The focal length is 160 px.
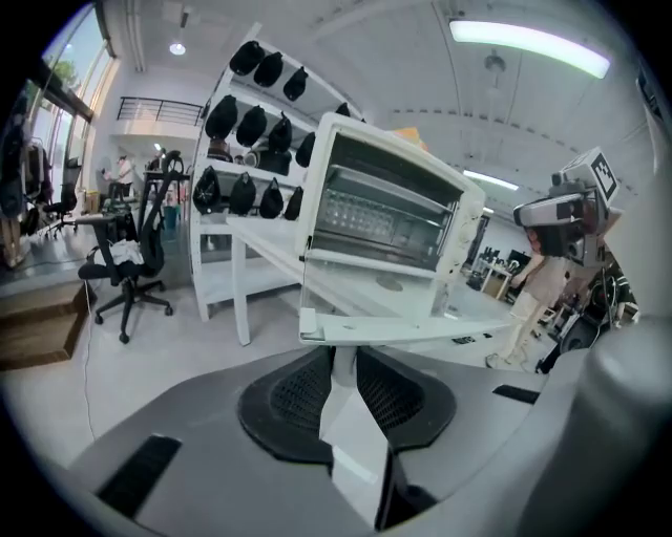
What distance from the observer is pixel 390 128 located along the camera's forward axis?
2.348m

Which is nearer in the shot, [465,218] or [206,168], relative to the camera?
[465,218]

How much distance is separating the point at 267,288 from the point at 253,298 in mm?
229

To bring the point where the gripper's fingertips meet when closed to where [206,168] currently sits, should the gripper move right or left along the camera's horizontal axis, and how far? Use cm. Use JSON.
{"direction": "left", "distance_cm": 71.1}

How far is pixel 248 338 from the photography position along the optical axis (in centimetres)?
91.2

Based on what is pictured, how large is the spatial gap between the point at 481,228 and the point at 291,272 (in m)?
7.593

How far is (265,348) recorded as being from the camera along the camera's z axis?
941 millimetres

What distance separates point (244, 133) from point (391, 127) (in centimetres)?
290.8

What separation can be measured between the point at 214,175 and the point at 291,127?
0.582 metres

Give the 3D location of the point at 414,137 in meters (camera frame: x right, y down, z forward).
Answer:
(0.147, -0.255, 0.247)

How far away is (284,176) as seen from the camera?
997mm

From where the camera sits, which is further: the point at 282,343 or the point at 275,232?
the point at 282,343

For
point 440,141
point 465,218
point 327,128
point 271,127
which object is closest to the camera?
point 327,128

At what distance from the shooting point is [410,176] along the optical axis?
305 millimetres

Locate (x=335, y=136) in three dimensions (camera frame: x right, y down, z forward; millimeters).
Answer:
(-7, -216, 222)

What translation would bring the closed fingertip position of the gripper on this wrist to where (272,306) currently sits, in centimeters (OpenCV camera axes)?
(-61.4, 31.3, 124.0)

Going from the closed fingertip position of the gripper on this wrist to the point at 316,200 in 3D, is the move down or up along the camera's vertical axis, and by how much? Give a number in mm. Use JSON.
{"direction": "up", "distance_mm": 164}

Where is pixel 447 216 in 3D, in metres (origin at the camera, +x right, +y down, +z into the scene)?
(0.274, -0.126, 0.349)

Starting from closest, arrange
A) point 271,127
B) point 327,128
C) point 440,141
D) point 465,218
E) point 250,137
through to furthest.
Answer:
point 327,128 < point 465,218 < point 250,137 < point 271,127 < point 440,141

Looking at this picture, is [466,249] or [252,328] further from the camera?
[252,328]

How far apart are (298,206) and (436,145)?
3543 millimetres

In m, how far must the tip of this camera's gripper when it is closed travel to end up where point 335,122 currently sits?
0.302

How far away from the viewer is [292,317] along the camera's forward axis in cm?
130.3

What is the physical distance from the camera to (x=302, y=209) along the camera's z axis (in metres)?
0.257

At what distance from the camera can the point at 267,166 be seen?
956 mm

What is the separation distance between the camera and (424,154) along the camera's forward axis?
0.243 m

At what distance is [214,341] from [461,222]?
1369 millimetres
